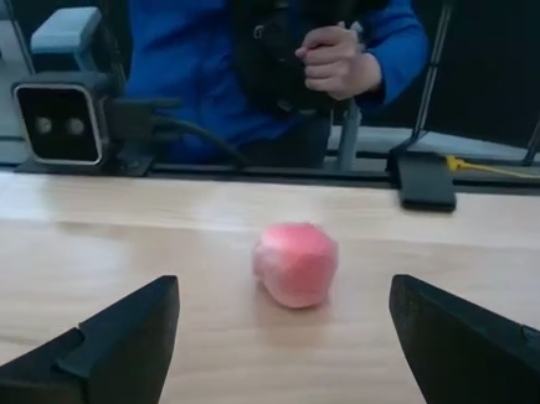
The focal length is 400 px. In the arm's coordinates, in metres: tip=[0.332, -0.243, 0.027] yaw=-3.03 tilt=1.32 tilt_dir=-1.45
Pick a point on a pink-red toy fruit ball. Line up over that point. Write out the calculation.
Pink-red toy fruit ball: pixel (296, 248)
Where the gripper would land: (289, 367)
Gap right in the picture ≈ 0.004 m
Gap up in the picture ≈ 0.028 m
Picture right, in the arm's axes = (cos(yaw), sin(yaw)) = (cos(-3.03), sin(-3.03)) = (-0.994, -0.111)
Picture up, in the arm's axes = (-sin(yaw), cos(yaw)) = (0.111, -0.994)
Move = gap right · picture right + gap up · picture up = 0.004 · (-0.994, -0.111) + 0.028 · (0.111, -0.994) = (-0.001, -0.028) m
Goal = tip + move = (0.332, -0.243) + (-0.001, -0.028) = (0.331, -0.271) m
Distance to move = √((-0.001)² + (-0.028)²) = 0.028 m
Lined up before moving (within 0.02 m)? 0.028 ≥ 0.02, so no
